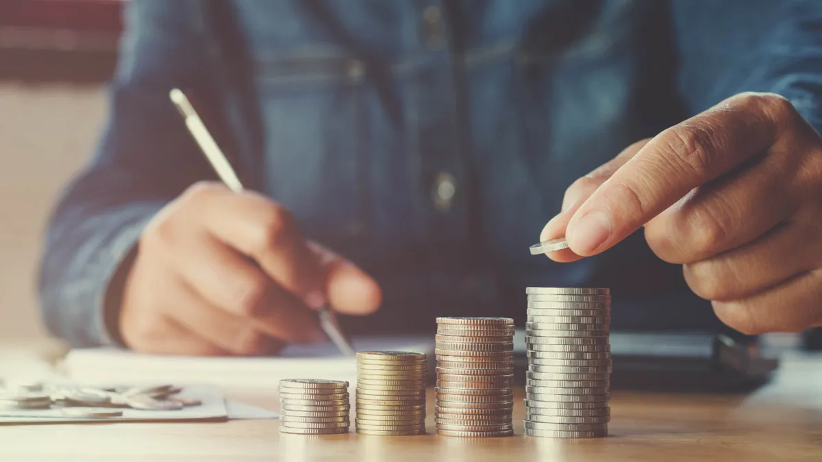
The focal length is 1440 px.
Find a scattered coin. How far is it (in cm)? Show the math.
Pixel: (90, 413)
Opposite edges: (60, 411), (122, 413)
Apparent size = sqrt((122 - 60)**2 + (413 - 411)**2) = 62 px
True size ~ 2.0 cm
Distance = focal length * true size / apparent size = 1440 * 2.0 / 62 = 46.5 cm
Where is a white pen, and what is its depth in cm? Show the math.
Pixel: (238, 187)
Opposite edges: (171, 90), (351, 354)
Apparent size = sqrt((351 - 171)**2 + (354 - 90)**2) = 320 px
True size ~ 14.6 cm
Distance = focal length * true size / apparent size = 1440 * 14.6 / 320 = 65.7 cm
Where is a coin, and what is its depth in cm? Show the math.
Pixel: (566, 433)
Opposite edges: (525, 433), (607, 434)
Apparent size = sqrt((607 - 525)**2 + (434 - 433)**2) = 82 px
True size ~ 2.6 cm
Distance = focal length * true size / apparent size = 1440 * 2.6 / 82 = 45.7 cm
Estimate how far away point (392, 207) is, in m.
0.849
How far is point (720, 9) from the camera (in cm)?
80.8
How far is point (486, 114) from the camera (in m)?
0.827
